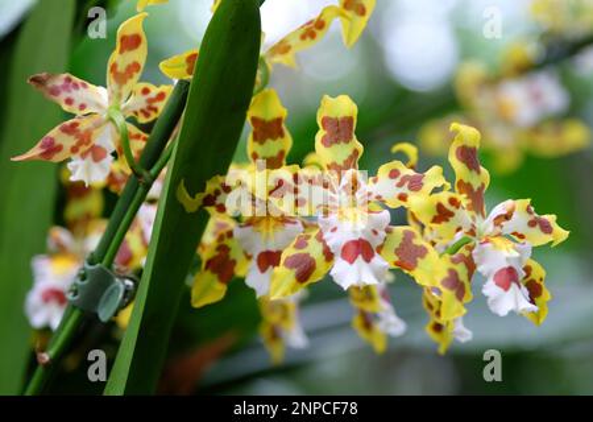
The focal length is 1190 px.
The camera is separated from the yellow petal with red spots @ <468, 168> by 40.2 centimeters.
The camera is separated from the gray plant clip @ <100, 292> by 40.9 centimeters.
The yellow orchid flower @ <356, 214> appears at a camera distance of 39.7 centimeters.
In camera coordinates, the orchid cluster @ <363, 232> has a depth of 39.0 centimeters.
